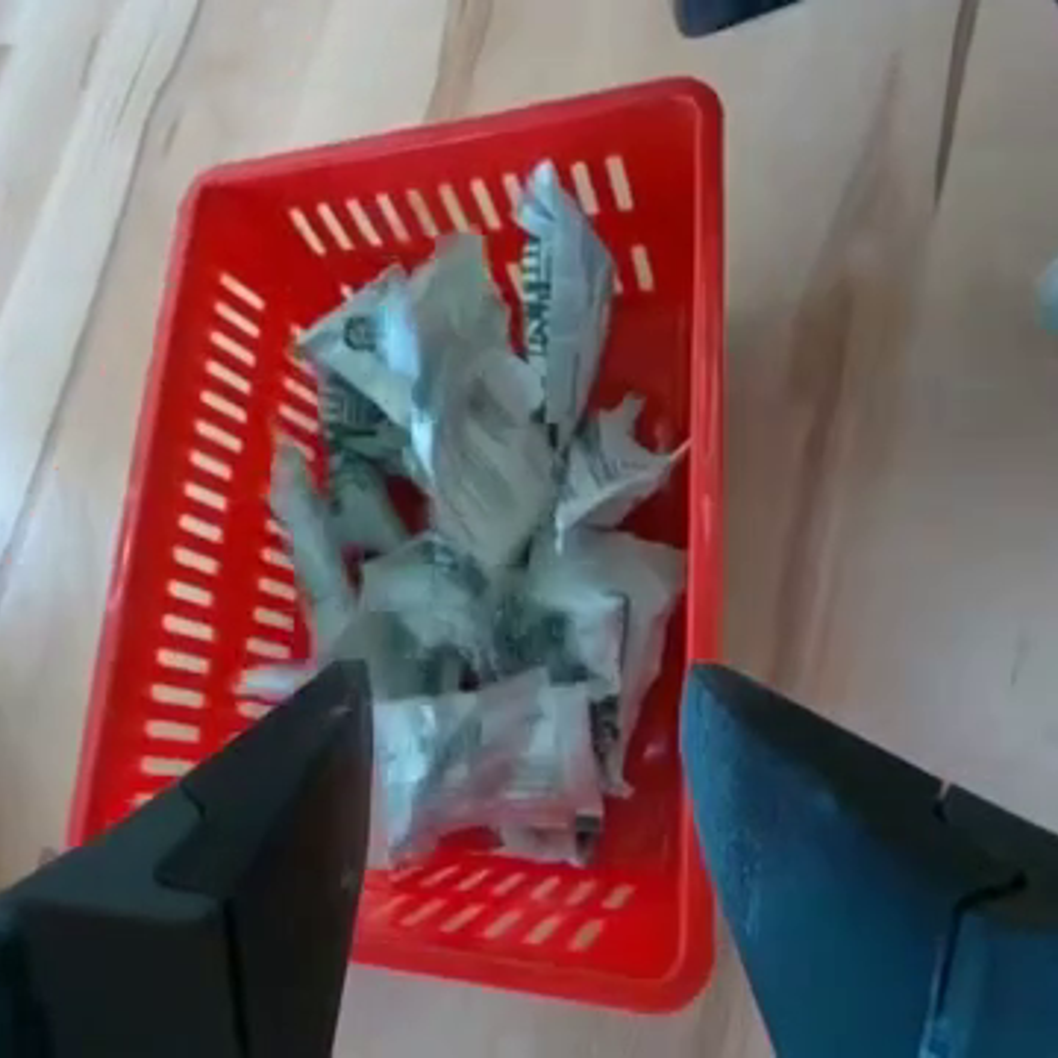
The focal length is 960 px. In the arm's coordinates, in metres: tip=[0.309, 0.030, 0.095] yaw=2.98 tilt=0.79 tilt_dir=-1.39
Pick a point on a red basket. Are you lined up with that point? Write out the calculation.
Red basket: at (595, 936)
Going straight down, the gripper lands at: (640, 793)
Offset right in the picture ≈ -0.004 m
Offset up in the picture ≈ -0.026 m
Picture right, in the arm's axes = (cos(yaw), sin(yaw)) = (cos(2.98), sin(2.98)) = (-0.987, 0.161)
Picture up, in the arm's axes = (-sin(yaw), cos(yaw)) = (-0.161, -0.987)
Move = offset right × picture right + offset up × picture up = -0.004 × (-0.987, 0.161) + (-0.026) × (-0.161, -0.987) = (0.008, 0.025) m
Goal = tip + move = (0.309, 0.030) + (0.008, 0.025) = (0.317, 0.055) m
Distance to move = √(0.008² + 0.025²) = 0.026 m
Lined up (within 0.02 m)? 0.026 ≥ 0.02, so no
